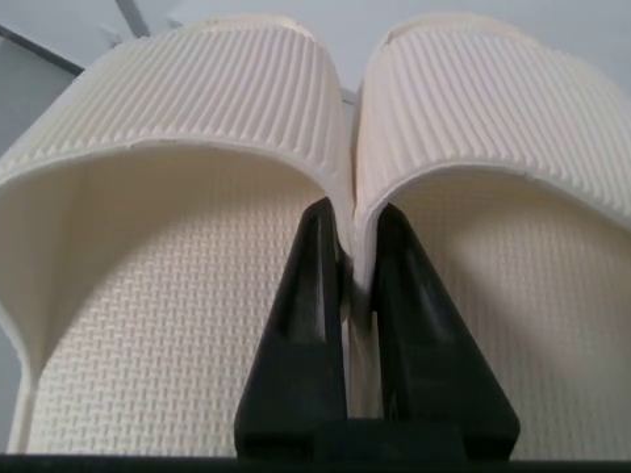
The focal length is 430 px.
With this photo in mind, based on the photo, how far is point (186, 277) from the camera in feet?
0.786

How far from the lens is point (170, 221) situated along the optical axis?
9.61 inches

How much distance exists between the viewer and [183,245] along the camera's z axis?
0.248m

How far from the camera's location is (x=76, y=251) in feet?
0.761

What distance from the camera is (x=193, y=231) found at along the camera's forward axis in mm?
250

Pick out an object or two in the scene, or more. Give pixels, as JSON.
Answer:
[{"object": "cream slippers", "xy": [167, 197]}]

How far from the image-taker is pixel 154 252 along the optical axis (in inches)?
9.75
